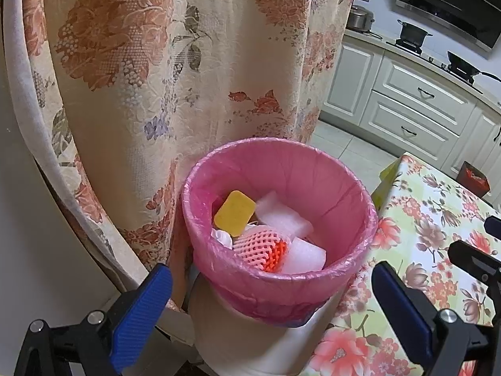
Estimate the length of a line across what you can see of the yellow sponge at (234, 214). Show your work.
Actual size ≈ 5.1 cm
Edge pixels: (221, 205), (247, 223)
Size in pixels = √((247 − 221)² + (223 − 205)²) = 32 px
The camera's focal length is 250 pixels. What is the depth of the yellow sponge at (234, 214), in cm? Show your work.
Depth = focal length × actual size ÷ size in pixels = 250 × 5.1 ÷ 32 = 39.8 cm
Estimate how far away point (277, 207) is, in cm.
43.9
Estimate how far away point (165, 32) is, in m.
0.15
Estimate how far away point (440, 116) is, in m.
1.36
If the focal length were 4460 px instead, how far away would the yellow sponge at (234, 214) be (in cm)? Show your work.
Depth = focal length × actual size ÷ size in pixels = 4460 × 5.1 ÷ 32 = 710.8 cm
